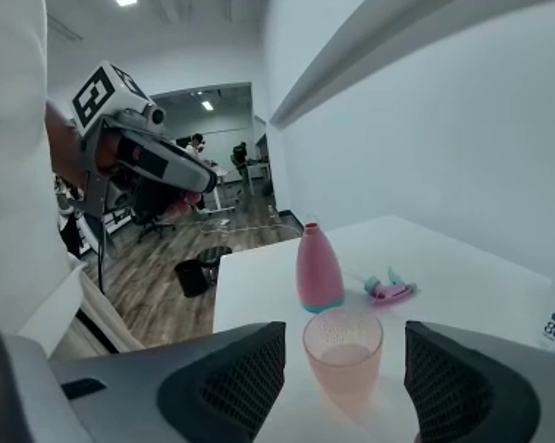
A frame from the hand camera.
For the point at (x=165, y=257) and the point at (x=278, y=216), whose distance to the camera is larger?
the point at (x=278, y=216)

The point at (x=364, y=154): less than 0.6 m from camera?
no

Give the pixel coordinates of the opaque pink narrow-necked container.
(x=319, y=269)

